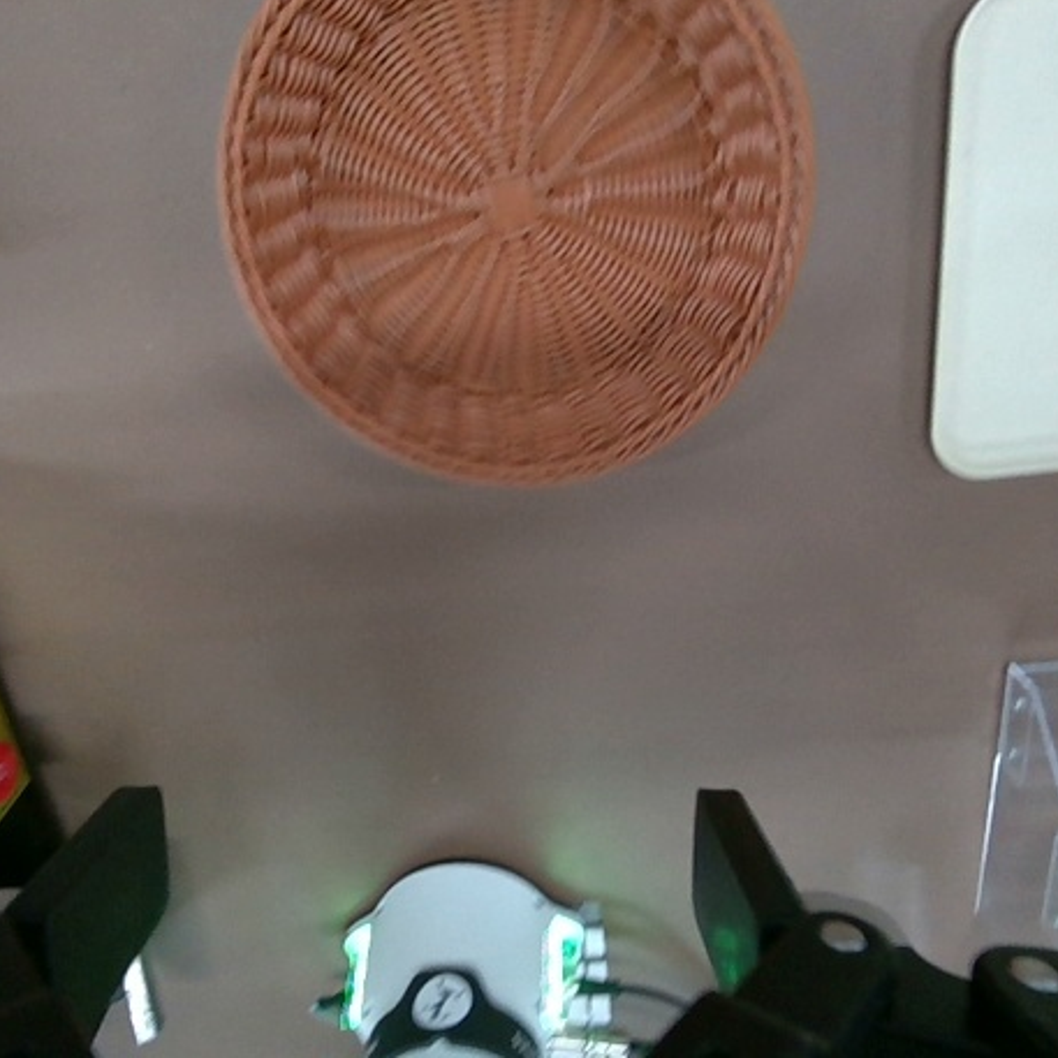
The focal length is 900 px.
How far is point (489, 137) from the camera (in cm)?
46.7
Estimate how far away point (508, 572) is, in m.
0.588
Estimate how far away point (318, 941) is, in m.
0.732
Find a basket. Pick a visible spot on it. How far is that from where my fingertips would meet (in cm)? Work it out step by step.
Where the fingertips would meet: pixel (437, 802), depth ≈ 16.3 cm
Basket: pixel (515, 167), depth ≈ 47.3 cm
Forward = object depth - fingertip depth = 47.3 - 16.3 = 31.0 cm
Right of the fingertips ≈ 1.8 cm
Down from the fingertips ≈ -23.6 cm
Straight-line distance = √(forward² + right² + down²) = √(31.0² + 1.8² + (-23.6)²) = 39.0 cm
